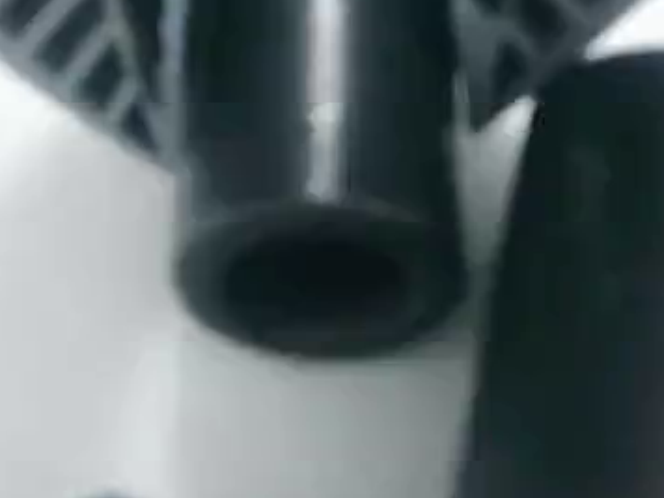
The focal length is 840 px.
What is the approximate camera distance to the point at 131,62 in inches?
4.48

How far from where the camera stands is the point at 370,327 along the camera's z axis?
5.59 inches

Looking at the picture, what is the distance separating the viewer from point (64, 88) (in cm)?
11.1

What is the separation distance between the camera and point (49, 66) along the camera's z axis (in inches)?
4.28

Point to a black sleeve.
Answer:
(323,152)
